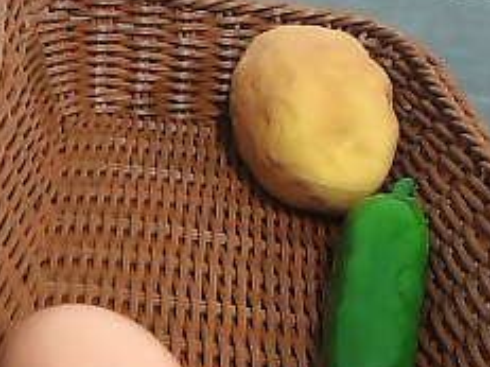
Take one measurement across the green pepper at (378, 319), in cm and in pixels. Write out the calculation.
Real span ≈ 2.8 cm
Edges: (324, 314), (417, 323)
Apparent span = √((417 - 324)² + (323 - 314)²) = 93 px
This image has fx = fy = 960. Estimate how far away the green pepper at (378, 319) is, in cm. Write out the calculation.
Depth = focal length · real span / apparent span = 960 · 2.8 / 93 = 28.9 cm
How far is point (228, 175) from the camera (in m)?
0.41
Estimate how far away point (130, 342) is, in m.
0.25
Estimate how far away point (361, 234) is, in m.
0.34
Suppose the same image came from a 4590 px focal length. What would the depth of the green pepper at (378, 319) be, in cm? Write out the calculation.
Depth = focal length · real span / apparent span = 4590 · 2.8 / 93 = 138.2 cm
